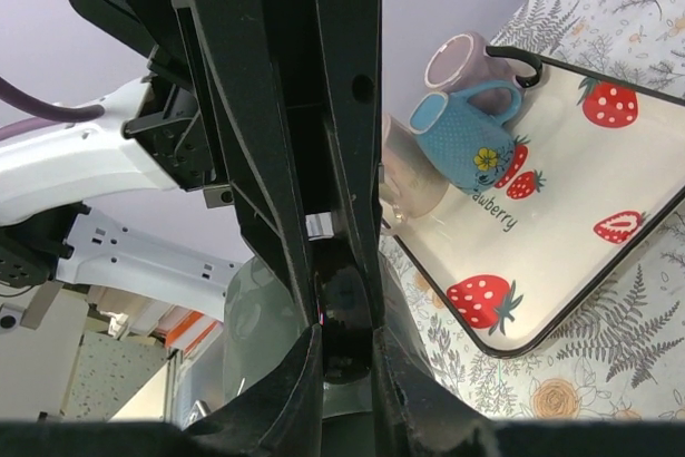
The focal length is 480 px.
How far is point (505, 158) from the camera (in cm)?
51.8
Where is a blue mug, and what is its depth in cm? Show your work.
Position in the image: (466, 142)
Edge pixels: (461, 91), (481, 191)
Size in pixels = sqrt((481 - 461)**2 + (191 - 91)**2) = 102 px
Real size ~ 10.9 cm
Distance from the camera = focal length * real size / size in pixels = 480 * 10.9 / 102 = 51.3 cm
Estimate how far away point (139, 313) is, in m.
0.976
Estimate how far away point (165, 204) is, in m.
0.782
